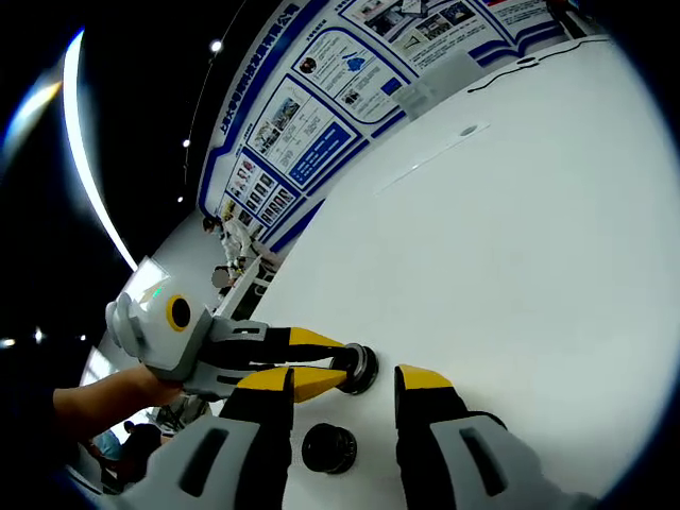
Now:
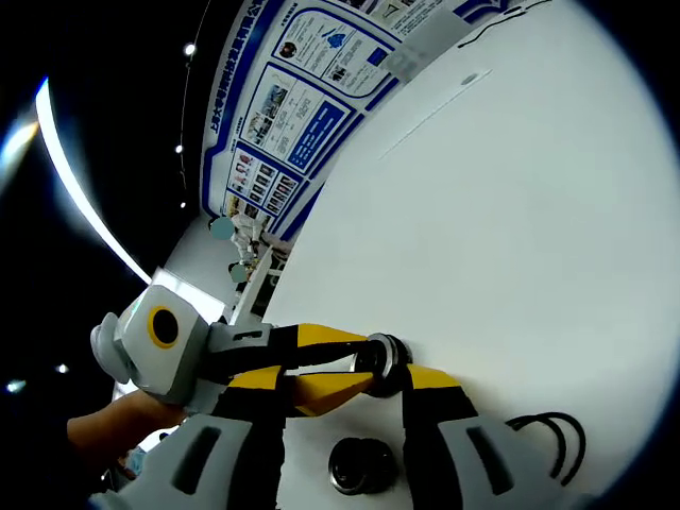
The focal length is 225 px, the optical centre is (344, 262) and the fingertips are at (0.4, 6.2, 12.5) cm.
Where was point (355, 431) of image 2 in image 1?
[327, 420]
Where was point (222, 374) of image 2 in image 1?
[222, 360]
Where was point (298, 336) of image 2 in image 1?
[290, 336]
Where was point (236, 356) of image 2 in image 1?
[235, 346]
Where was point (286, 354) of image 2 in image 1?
[278, 350]
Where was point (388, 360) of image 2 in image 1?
[359, 364]
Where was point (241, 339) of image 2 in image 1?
[240, 333]
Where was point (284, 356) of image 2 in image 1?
[276, 351]
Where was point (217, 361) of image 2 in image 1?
[217, 349]
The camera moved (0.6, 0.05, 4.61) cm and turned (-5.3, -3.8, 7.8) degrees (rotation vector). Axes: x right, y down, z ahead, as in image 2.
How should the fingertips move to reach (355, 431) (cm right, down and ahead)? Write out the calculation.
In image 1: (327, 420)
Lens distortion: too large to triangulate
Estimated depth ≈ 13.1 cm
Right of the camera ≈ 0.8 cm
Down from the camera ≈ 12.4 cm
Offset = (right, down, depth) - fingertips = (0.8, 12.4, 13.1) - (0.4, 6.2, 12.5) = (0.4, 6.2, 0.6) cm
Would the fingertips close on that exact spot? no
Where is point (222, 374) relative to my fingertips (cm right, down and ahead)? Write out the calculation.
In image 1: (222, 360)
Lens distortion: too large to triangulate
Estimated depth ≈ 14.0 cm
Right of the camera ≈ -9.4 cm
Down from the camera ≈ 8.6 cm
Offset = (right, down, depth) - fingertips = (-9.4, 8.6, 14.0) - (0.4, 6.2, 12.5) = (-9.8, 2.4, 1.5) cm
Would the fingertips close on that exact spot? no
